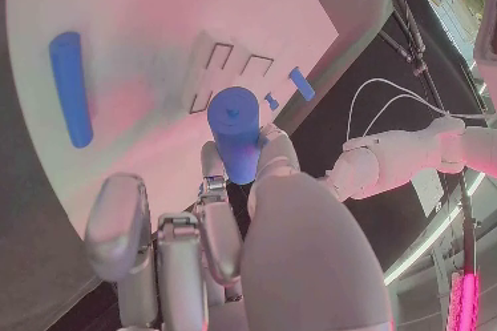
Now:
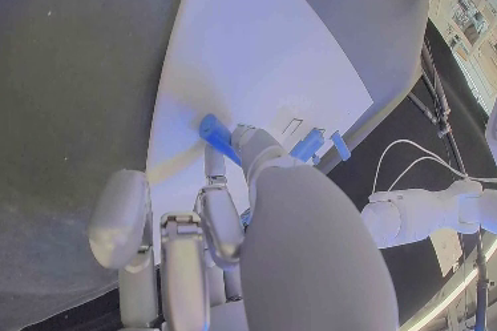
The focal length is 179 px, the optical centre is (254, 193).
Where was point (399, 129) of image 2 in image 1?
[371, 69]
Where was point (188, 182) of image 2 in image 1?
[102, 164]
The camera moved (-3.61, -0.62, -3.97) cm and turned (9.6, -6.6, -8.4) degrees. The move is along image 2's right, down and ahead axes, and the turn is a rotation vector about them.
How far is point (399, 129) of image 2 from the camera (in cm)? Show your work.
Match in image 1: (371, 69)
Lens distortion: too large to triangulate
Depth by eye ≈ 57.9 cm
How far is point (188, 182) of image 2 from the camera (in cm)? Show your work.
Match in image 1: (102, 164)
Lens distortion: too large to triangulate
Depth by eye ≈ 15.9 cm
